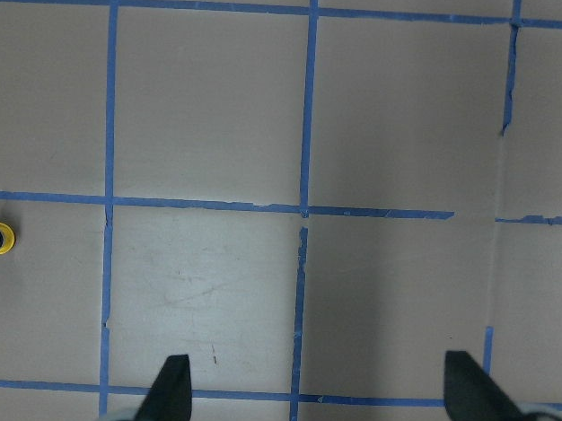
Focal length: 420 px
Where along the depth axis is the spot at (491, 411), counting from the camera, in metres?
Looks like 0.112 m.
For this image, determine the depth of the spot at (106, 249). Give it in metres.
Somewhere near 0.516 m.
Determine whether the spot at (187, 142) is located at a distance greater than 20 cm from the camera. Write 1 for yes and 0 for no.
1
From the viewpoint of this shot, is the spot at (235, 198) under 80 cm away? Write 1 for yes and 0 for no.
1
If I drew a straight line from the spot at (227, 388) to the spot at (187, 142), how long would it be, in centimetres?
Looks like 31.3 cm.
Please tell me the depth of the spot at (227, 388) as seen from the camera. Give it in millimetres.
527 mm, roughly.
